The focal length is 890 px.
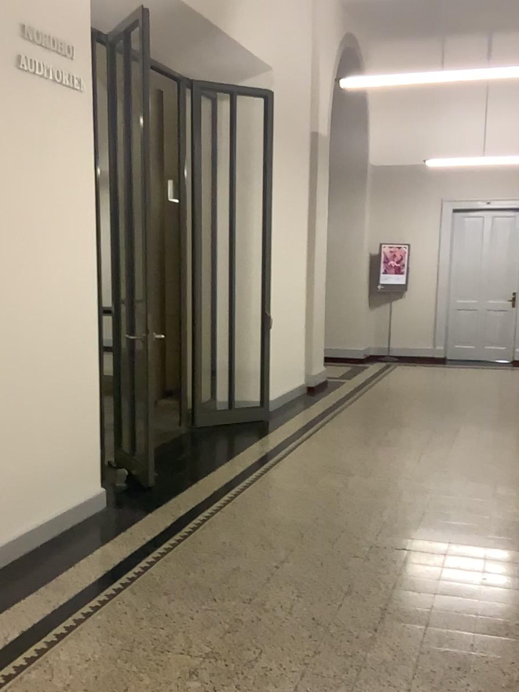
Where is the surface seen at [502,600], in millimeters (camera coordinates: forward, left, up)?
(4082, -1122, -1173)

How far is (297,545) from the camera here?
484 centimetres

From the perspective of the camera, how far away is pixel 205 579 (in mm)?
4343

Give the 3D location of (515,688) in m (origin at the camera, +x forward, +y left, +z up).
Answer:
(3.24, -0.94, -1.26)

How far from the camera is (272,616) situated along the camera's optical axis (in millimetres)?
3895

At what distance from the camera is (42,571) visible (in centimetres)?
439

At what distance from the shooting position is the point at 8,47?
438 cm

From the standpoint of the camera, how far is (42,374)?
15.7ft

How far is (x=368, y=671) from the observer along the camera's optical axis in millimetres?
3368

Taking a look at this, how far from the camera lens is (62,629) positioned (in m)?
3.70

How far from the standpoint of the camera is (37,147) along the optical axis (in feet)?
15.3
